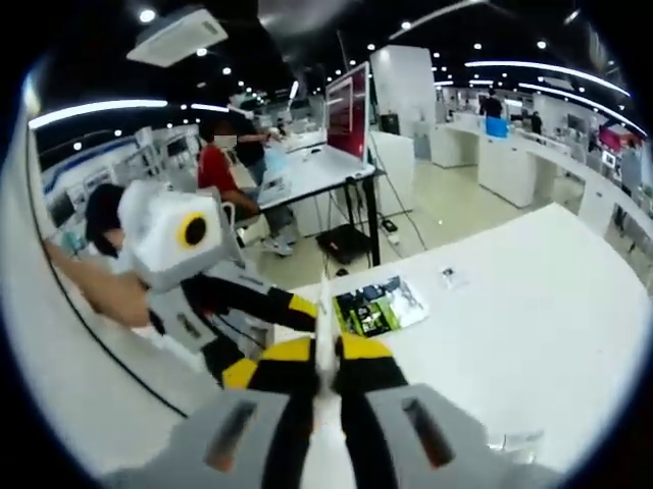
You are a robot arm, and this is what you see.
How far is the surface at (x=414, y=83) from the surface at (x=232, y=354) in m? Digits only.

4.7

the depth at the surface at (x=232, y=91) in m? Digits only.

3.5

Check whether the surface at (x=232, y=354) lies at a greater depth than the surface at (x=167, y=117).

no

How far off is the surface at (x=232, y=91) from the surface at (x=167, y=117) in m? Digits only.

1.6

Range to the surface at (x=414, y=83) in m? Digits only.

3.1

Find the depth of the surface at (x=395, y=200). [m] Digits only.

1.9

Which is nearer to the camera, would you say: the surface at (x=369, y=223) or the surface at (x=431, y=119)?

surface at (x=369, y=223)

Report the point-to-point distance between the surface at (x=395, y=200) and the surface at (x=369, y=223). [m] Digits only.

1.3

